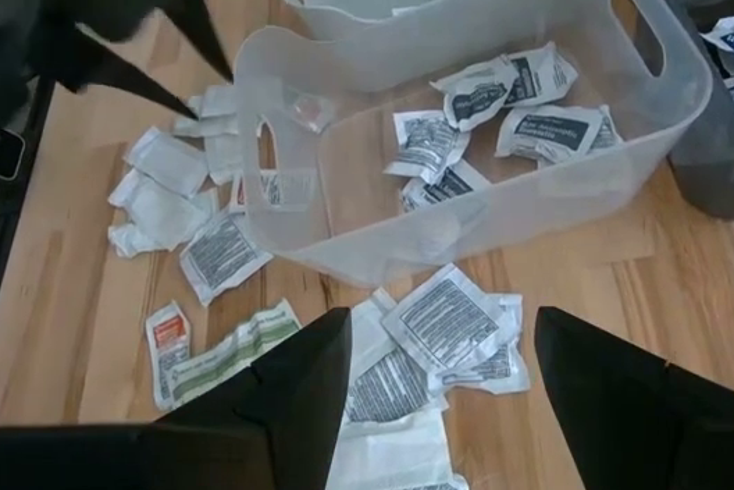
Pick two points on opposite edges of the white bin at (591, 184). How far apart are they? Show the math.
Real size ≈ 19.4 cm
Opposite edges: (245, 168), (709, 93)
Size in the image = √((709 - 245)² + (168 - 93)²) = 470 px
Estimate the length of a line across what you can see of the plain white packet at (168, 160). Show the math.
Real size ≈ 3.5 cm
Opposite edges: (157, 181), (181, 140)
Size in the image = √((181 - 157)² + (181 - 140)²) = 48 px
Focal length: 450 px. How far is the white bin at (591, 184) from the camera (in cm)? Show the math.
Depth = focal length × real size / size in the image = 450 × 19.4 / 470 = 18.6 cm
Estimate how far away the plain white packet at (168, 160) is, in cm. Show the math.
Depth = focal length × real size / size in the image = 450 × 3.5 / 48 = 32.8 cm
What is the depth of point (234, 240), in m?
0.289
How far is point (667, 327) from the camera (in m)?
0.212
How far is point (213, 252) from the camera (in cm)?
29.0
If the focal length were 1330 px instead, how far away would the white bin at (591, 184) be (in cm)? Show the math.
Depth = focal length × real size / size in the image = 1330 × 19.4 / 470 = 54.9 cm
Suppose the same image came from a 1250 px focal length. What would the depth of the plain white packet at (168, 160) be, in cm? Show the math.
Depth = focal length × real size / size in the image = 1250 × 3.5 / 48 = 91.1 cm
